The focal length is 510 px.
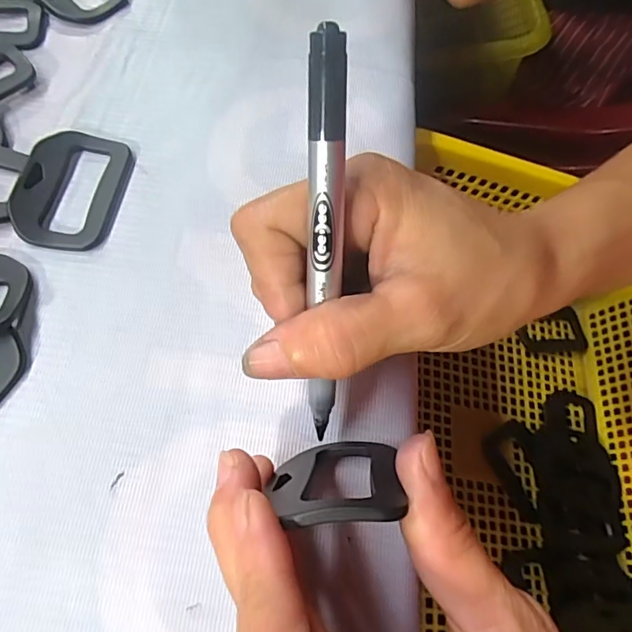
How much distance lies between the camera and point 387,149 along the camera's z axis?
259mm

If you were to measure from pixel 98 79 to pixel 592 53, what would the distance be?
546 millimetres

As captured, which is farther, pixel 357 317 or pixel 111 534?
pixel 111 534

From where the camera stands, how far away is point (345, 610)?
0.17 m

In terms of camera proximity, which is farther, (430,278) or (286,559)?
(430,278)

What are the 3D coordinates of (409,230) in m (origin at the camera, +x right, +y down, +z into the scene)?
(0.027, -0.025, 0.152)

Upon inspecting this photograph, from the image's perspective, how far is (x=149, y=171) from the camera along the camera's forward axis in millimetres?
235

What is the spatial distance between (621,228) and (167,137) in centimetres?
19.7

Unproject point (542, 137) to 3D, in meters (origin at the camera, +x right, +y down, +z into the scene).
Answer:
(0.224, -0.178, 0.517)

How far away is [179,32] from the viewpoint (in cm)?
27.3

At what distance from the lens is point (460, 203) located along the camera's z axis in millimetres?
158

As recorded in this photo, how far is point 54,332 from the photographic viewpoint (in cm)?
19.9

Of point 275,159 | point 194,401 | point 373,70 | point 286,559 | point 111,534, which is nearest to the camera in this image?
point 286,559

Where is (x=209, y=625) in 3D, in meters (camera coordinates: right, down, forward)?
(-0.034, 0.099, 0.164)

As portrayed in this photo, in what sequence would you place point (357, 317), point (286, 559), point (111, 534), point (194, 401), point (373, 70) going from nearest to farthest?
point (286, 559), point (357, 317), point (111, 534), point (194, 401), point (373, 70)

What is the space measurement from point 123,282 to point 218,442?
0.08 m

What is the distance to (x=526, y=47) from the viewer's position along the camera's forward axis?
1.642ft

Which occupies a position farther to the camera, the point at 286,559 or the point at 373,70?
the point at 373,70

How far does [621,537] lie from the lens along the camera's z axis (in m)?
0.34

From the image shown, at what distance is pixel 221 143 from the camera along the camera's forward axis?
0.801ft

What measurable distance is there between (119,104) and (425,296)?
19.2 centimetres

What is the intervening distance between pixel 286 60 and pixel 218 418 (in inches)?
7.55

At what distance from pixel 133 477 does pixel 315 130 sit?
0.433 feet
